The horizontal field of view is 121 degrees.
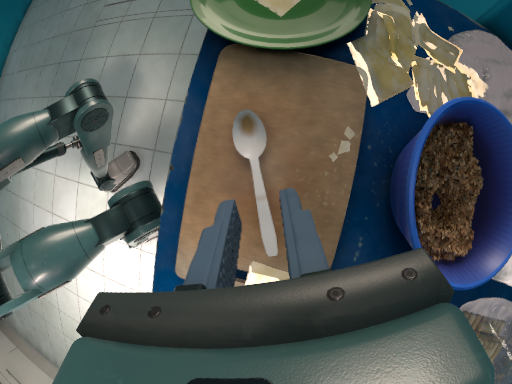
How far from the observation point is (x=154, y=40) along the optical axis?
835mm

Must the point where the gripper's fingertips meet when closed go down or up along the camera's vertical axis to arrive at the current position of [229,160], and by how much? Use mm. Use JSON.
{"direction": "up", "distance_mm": 38}

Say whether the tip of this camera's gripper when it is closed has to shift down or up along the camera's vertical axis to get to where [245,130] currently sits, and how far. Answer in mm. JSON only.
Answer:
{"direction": "up", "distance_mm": 64}

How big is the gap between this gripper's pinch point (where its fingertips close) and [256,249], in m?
0.076

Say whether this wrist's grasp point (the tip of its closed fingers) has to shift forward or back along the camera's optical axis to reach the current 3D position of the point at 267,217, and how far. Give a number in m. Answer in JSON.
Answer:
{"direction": "forward", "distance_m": 0.055}

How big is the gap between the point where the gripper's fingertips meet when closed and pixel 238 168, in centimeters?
7.1

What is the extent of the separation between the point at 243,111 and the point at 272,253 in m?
0.127

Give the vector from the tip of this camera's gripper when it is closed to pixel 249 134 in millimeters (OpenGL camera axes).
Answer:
(-8, 61, -57)

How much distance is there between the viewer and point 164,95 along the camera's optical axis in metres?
0.842

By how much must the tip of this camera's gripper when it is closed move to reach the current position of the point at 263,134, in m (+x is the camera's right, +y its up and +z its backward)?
(0.004, 0.059, -0.051)

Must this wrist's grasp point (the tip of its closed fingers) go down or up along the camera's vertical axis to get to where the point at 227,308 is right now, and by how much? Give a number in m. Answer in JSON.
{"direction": "down", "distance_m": 0.020}

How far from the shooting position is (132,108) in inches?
33.82

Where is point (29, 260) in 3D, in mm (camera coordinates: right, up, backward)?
(-381, -115, -271)

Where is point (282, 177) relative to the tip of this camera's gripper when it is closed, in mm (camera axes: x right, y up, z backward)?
(20, 23, -58)

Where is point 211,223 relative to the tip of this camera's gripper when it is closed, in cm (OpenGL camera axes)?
(-4.3, -1.9, -6.6)

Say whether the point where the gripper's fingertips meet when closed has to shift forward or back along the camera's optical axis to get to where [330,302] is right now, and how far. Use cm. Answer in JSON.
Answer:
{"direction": "back", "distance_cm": 10.0}

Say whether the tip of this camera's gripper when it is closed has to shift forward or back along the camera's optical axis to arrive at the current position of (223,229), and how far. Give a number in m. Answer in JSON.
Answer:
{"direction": "back", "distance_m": 0.033}

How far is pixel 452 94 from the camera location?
0.189 metres
